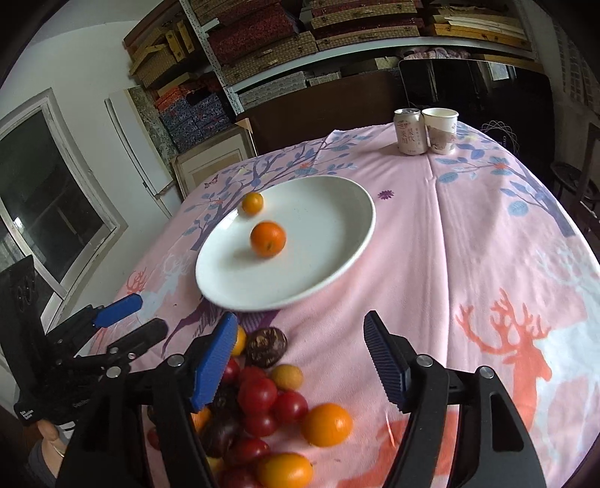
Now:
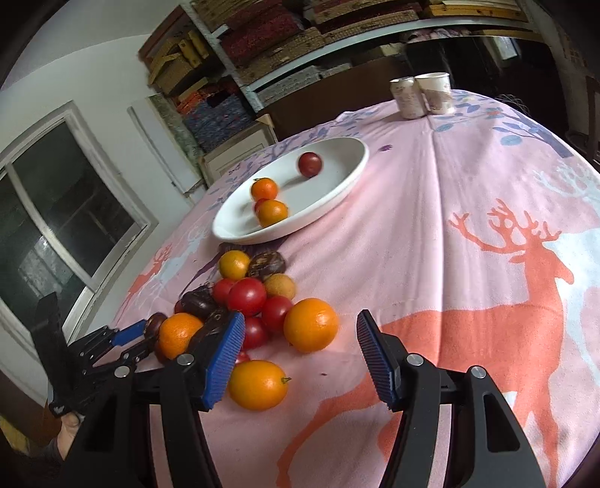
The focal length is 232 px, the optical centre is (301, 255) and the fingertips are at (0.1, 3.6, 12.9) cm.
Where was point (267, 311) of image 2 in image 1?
[280, 406]
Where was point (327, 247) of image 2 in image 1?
[331, 328]
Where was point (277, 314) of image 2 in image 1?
[290, 409]
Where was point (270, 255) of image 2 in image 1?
[272, 335]
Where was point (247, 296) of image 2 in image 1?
[261, 397]
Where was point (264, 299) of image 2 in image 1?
[276, 396]
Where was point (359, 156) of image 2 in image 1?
[366, 216]
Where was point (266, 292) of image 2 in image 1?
[276, 388]
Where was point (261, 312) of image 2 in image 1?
[274, 408]
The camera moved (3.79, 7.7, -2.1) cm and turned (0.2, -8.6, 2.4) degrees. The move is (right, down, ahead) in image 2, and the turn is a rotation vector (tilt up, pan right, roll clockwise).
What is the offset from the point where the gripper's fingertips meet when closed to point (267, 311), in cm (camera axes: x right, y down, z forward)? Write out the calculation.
Same point in image 1: (280, 406)
Lens distortion: too large to triangulate
Estimated depth: about 17.0 cm
Right of the camera = (x - centre x) * depth / focal length = (267 - 301) * 17.0 / 232 = -2.5 cm
Down from the camera = (y - centre y) * depth / focal length = (311 - 255) * 17.0 / 232 = 4.1 cm
From the fingertips = (right, down, depth) - fingertips = (-2.5, 4.1, 17.0) - (0.1, 3.6, 12.9) = (-2.6, 0.5, 4.1) cm
Would the fingertips close on that exact spot? no
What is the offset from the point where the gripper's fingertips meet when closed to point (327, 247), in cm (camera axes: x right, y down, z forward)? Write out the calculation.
Same point in image 1: (331, 328)
Lens distortion: small
Without the rotation = (331, 328) rotated by (-0.2, 8.6, -2.4) degrees = (371, 329)
Disparity in y = 329 - 247 = 82 px
Pixels from centre = 329 - 255 = 74 px
Depth = (focal length * move down - pixels from centre * move ahead) / disparity = (232 * 7.7 - 74 * (-2.1)) / 82 = (1786.4 - (-155.4)) / 82 = 1941.8 / 82 = 23.7 cm
Right of the camera = (x - centre x) * depth / focal length = (327 - 301) * 23.7 / 232 = 2.7 cm
Down from the camera = (y - centre y) * depth / focal length = (247 - 255) * 23.7 / 232 = -0.8 cm
From the fingertips = (right, down, depth) - fingertips = (2.7, -0.8, 23.7) - (0.1, 3.6, 12.9) = (2.6, -4.4, 10.8) cm
Would the fingertips close on that exact spot? no
